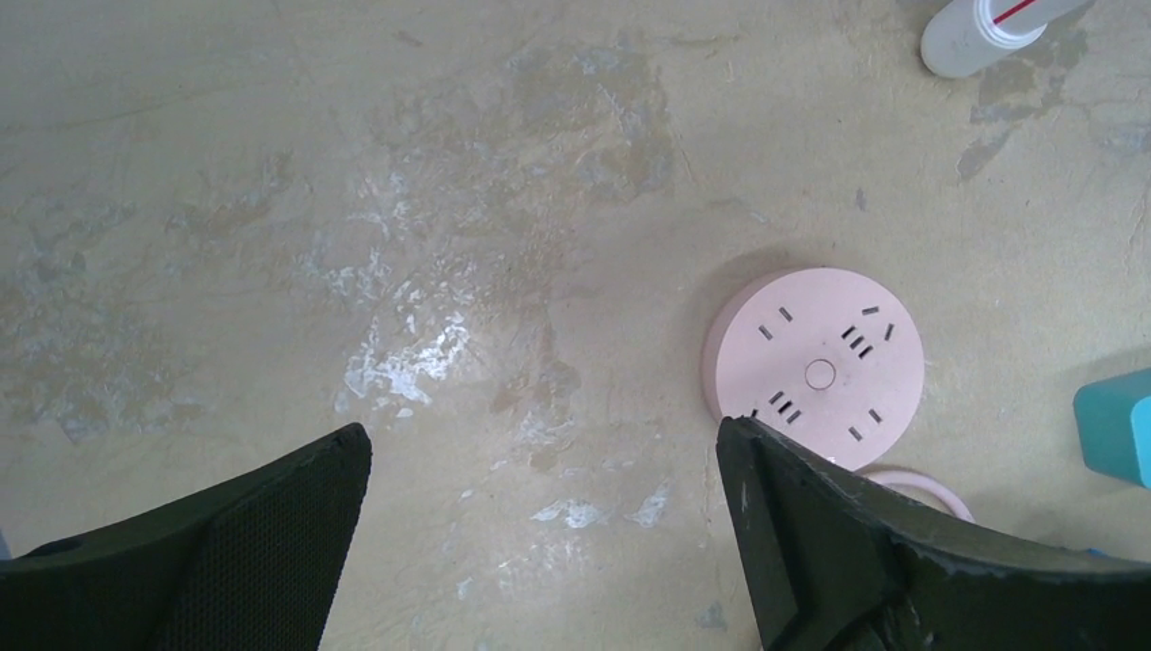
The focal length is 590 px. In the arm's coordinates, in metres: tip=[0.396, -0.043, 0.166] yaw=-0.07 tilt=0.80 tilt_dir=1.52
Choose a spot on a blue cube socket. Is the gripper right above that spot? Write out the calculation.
Blue cube socket: pixel (1113, 400)
Going straight down, the gripper lands at: (569, 366)
Gap right in the image ≈ 0.272 m
Gap up in the image ≈ -0.013 m
Image right, in the arm's axes = (cos(yaw), sin(yaw)) = (cos(-0.07), sin(-0.07)) = (0.998, -0.070)
Image up, in the arm's axes = (-sin(yaw), cos(yaw)) = (0.070, 0.998)
Move = gap right × image right + gap up × image up = 0.272 × (0.998, -0.070) + (-0.013) × (0.070, 0.998) = (0.271, -0.032) m
New position = tip + move = (0.396, -0.043) + (0.271, -0.032) = (0.667, -0.075) m
Length of the move = √(0.271² + (-0.032)²) = 0.273 m
Lined up (within 0.02 m)? 0.273 ≥ 0.02, so no
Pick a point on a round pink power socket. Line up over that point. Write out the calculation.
Round pink power socket: pixel (813, 346)
Going straight down, the gripper lands at: (569, 366)
Gap right in the image ≈ 0.114 m
Gap up in the image ≈ 0.013 m
Image right, in the arm's axes = (cos(yaw), sin(yaw)) = (cos(-0.07), sin(-0.07)) = (0.998, -0.070)
Image up, in the arm's axes = (-sin(yaw), cos(yaw)) = (0.070, 0.998)
Move = gap right × image right + gap up × image up = 0.114 × (0.998, -0.070) + 0.013 × (0.070, 0.998) = (0.115, 0.005) m
New position = tip + move = (0.396, -0.043) + (0.115, 0.005) = (0.511, -0.038) m
Length of the move = √(0.115² + 0.005²) = 0.115 m
Lined up before moving (within 0.02 m)? 0.115 ≥ 0.02, so no
